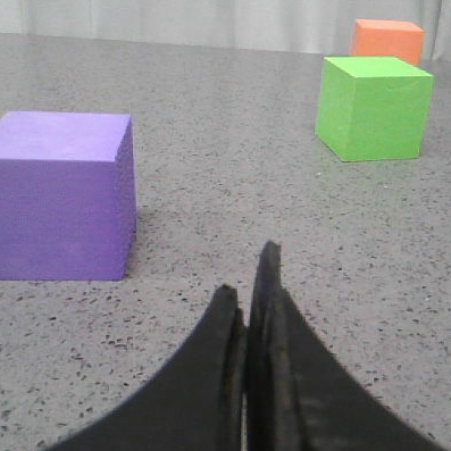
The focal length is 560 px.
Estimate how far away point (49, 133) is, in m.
0.255
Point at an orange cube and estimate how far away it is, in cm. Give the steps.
Location: (376, 38)
Opposite edges: (354, 34), (421, 44)
Apparent size = √((421 - 354)² + (44 - 34)²) = 68 px
Real size ≈ 6.9 cm
Distance = focal length × real size / apparent size = 560 × 6.9 / 68 = 56.8 cm
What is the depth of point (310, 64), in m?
0.675
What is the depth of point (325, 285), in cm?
26.3
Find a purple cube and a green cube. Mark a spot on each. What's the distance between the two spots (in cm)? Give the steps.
Purple cube: pixel (50, 174), depth ≈ 23.1 cm
Green cube: pixel (374, 95), depth ≈ 38.4 cm
Difference across the image ≈ 17.7 cm
Depth difference = 38.4 - 23.1 = 15.3 cm
Total distance = √(difference across the image² + depth difference²) = √(17.7² + 15.3²) = 23.4 cm
